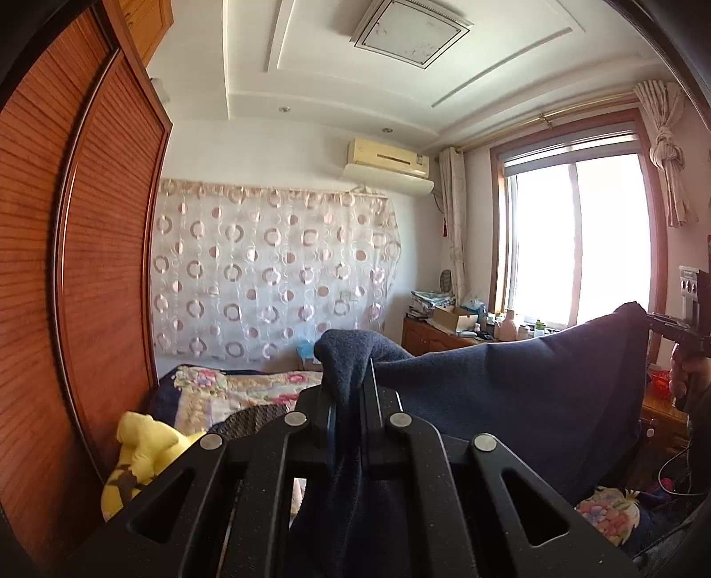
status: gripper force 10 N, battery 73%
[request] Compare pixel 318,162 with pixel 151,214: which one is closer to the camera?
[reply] pixel 151,214
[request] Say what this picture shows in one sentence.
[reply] A gripper is holding up a dark blue cloth in a bedroom, with a second gripper holding the cloth's other end at the right.
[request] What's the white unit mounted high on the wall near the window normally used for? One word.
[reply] Cooling
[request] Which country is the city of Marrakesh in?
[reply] Morocco
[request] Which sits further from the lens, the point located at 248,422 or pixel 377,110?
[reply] pixel 377,110
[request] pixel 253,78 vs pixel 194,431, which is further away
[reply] pixel 253,78
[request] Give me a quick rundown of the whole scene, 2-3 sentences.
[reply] It's a bedroom with a reddish-brown wooden wardrobe on the left, a bed with floral bedding and a bright window on the right. A dark blue cloth is stretched across the middle, held by grippers. A cluttered wooden cabinet sits by the window, and a circle-patterned curtain hangs on the back wall.
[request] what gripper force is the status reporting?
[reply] 10 N
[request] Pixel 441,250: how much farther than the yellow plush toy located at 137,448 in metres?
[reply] 2.20
